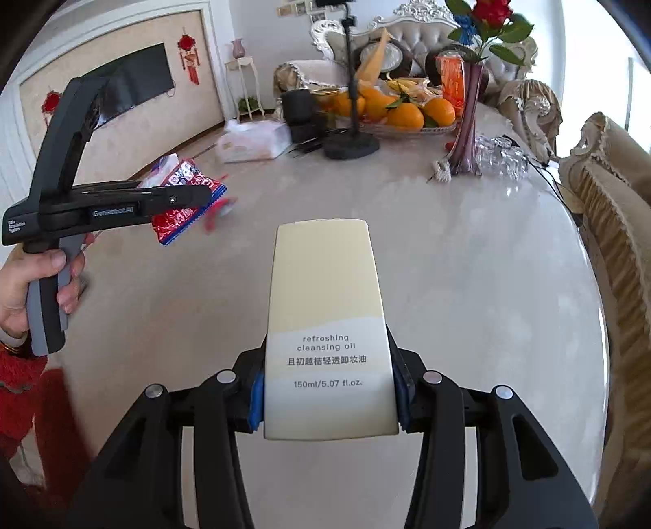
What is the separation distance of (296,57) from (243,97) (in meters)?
0.976

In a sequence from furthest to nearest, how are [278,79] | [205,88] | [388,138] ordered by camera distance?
[205,88] > [278,79] > [388,138]

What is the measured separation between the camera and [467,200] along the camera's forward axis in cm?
29.8

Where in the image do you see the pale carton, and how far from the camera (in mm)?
[328, 326], 93 mm

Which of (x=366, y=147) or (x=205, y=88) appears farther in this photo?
(x=205, y=88)

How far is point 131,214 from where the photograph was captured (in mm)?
107

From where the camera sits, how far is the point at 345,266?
111 mm

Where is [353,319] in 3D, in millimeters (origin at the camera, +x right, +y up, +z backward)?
(9, -20, -95)

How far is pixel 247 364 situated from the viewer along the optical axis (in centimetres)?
8.5

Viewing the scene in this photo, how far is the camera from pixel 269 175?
40.1cm

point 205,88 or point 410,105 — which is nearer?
point 410,105

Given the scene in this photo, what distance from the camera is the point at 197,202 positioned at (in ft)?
0.537

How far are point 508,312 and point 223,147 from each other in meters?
0.556

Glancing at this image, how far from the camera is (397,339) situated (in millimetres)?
180

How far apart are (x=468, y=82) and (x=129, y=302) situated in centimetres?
55.7

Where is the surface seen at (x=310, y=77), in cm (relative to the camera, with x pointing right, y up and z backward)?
(-11.7, 114.9, -120.1)

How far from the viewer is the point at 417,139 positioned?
472 millimetres

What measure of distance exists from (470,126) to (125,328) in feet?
1.803
